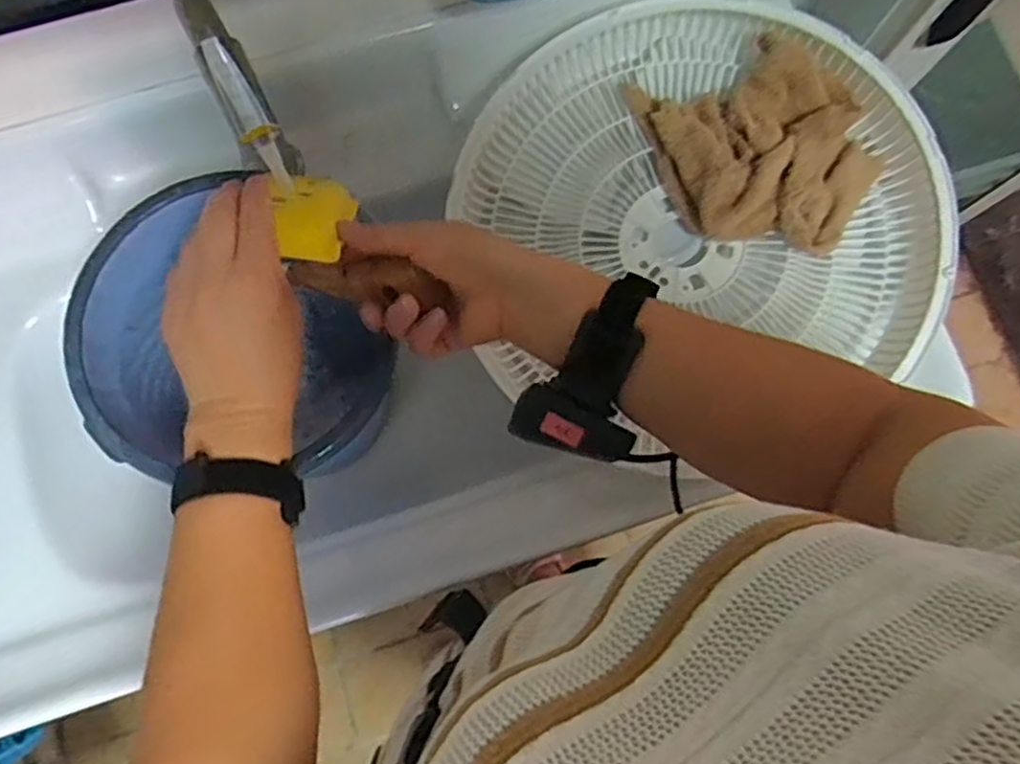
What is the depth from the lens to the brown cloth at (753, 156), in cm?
58.8
